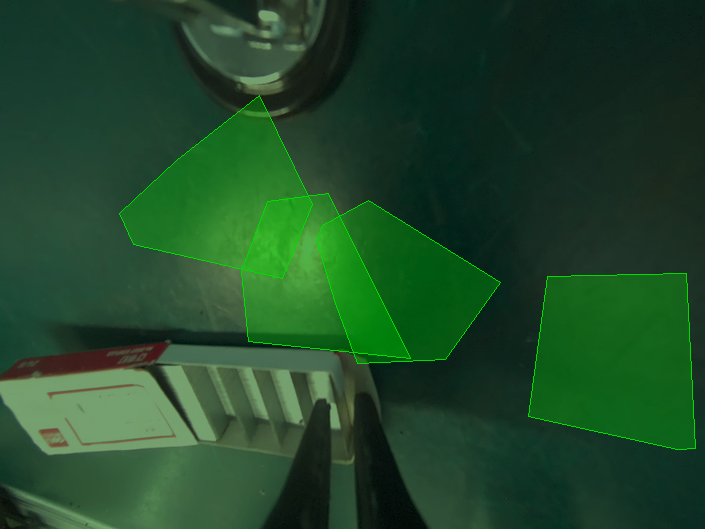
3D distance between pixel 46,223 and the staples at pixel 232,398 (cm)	8.2
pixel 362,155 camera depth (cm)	6.5
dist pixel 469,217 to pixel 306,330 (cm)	5.6
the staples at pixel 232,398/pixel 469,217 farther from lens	staples at pixel 232,398
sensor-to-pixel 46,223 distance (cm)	9.2
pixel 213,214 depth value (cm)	7.9
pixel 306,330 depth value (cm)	9.2
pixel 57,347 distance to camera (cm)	12.3
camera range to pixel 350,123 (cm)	6.2
